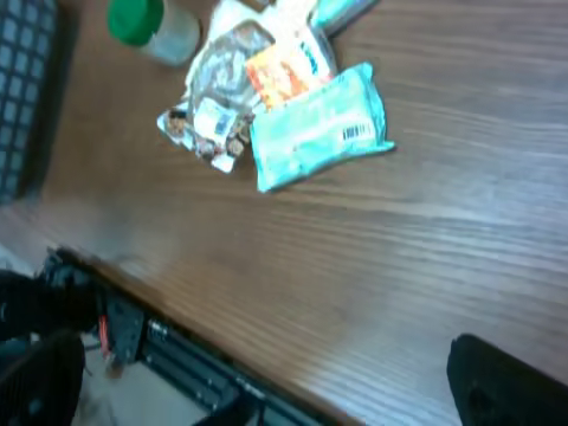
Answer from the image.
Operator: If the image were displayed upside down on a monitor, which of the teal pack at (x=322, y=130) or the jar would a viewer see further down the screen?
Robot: The jar
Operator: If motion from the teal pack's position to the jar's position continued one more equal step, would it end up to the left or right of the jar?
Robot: Left
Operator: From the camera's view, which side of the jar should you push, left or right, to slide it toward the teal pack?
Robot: Left
